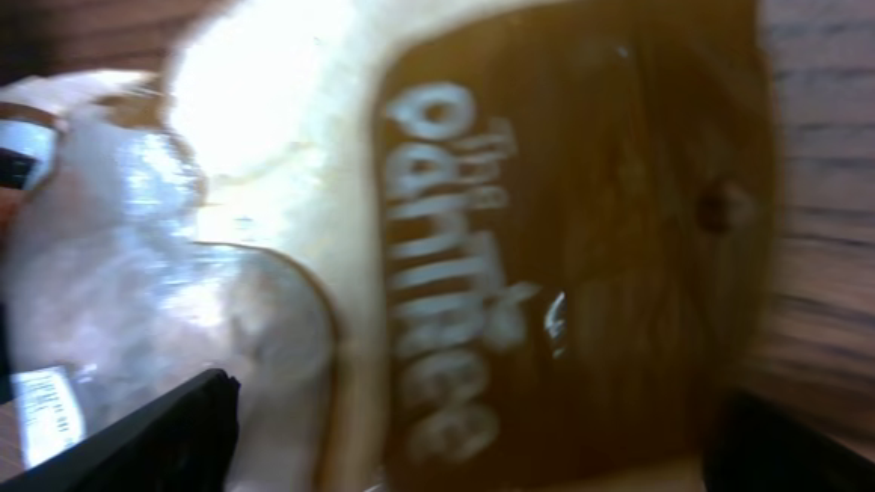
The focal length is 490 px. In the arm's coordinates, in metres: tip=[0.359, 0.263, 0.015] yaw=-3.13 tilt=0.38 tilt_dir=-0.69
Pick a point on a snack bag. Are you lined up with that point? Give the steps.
Snack bag: pixel (463, 202)
Where the gripper would land: (477, 397)
Gap right in the image ≈ -0.004 m
Gap up in the image ≈ 0.038 m
Image right, in the arm's axes = (cos(yaw), sin(yaw)) = (cos(-3.13), sin(-3.13)) = (-1.000, -0.012)
Image up, in the arm's axes = (-sin(yaw), cos(yaw)) = (0.012, -1.000)
Move = gap right × image right + gap up × image up = -0.004 × (-1.000, -0.012) + 0.038 × (0.012, -1.000) = (0.004, -0.038) m
Goal = tip + move = (0.359, 0.263) + (0.004, -0.038) = (0.363, 0.225) m
Distance to move = √(0.004² + (-0.038)²) = 0.038 m
Lined up (within 0.02 m)? 0.038 ≥ 0.02, so no
